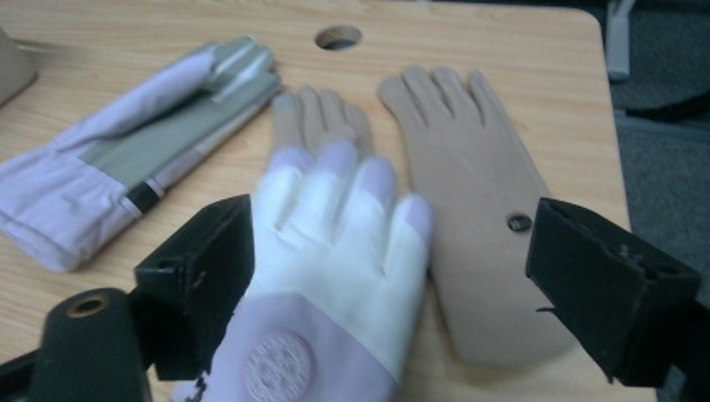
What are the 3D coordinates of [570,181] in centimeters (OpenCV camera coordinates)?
(14.7, -1.4, 24.6)

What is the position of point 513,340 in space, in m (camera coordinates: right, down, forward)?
(0.079, 0.068, 0.178)

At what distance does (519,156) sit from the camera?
0.804 feet

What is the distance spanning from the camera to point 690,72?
115.7 cm

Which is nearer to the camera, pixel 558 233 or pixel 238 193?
pixel 558 233

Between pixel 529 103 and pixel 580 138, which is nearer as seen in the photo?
pixel 580 138

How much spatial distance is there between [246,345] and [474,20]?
14.66 inches

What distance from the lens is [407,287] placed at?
177mm

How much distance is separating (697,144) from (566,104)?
1.040m

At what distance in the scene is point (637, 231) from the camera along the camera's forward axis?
855 mm

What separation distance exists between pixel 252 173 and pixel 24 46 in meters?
0.378

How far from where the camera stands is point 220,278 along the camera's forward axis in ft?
0.253

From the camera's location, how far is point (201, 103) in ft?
0.965

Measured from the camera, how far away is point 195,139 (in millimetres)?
271

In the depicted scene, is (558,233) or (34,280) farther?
(34,280)

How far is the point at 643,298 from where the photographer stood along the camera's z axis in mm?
63

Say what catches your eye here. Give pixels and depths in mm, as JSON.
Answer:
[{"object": "grey palm", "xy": [126, 158], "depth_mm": 258}, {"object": "tan glove", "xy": [313, 114], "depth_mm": 290}]

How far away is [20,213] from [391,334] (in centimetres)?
23.6
